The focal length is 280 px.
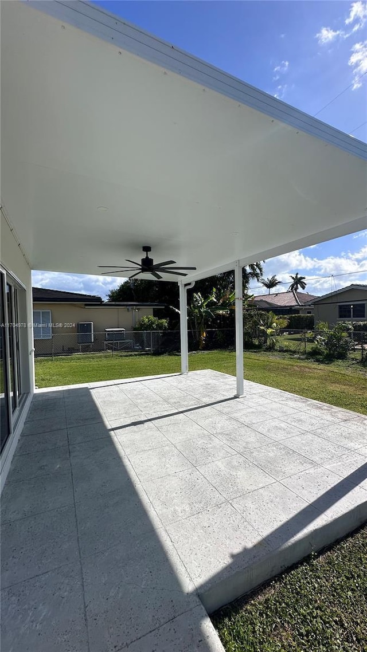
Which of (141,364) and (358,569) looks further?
(141,364)

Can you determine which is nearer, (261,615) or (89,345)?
(261,615)

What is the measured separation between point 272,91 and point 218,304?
1255 cm

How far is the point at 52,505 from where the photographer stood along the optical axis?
2.46m

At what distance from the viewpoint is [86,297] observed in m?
14.6

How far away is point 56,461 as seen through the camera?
3221mm

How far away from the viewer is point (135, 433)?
3.94m

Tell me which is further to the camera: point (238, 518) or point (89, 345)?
point (89, 345)

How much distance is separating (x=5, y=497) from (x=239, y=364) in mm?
4305

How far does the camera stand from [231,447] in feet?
11.3

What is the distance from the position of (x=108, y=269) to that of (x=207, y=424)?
16.1 ft

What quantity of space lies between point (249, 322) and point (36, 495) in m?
12.3

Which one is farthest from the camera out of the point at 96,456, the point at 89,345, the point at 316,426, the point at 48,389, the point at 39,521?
the point at 89,345

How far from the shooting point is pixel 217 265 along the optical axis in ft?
23.0

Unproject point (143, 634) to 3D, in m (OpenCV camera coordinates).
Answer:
(-0.20, 1.58, 1.42)

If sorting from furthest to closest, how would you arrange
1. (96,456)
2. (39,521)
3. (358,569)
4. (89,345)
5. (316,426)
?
(89,345), (316,426), (96,456), (39,521), (358,569)

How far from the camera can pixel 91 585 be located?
168 centimetres

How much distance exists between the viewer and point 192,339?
46.5 ft

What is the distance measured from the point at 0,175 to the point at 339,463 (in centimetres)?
438

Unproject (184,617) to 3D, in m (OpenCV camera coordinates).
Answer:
(0.00, 1.58, 1.50)

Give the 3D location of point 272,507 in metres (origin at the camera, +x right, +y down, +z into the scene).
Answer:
(0.74, 1.52, 2.32)

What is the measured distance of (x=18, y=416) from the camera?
4.26m

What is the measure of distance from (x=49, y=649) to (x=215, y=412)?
364cm
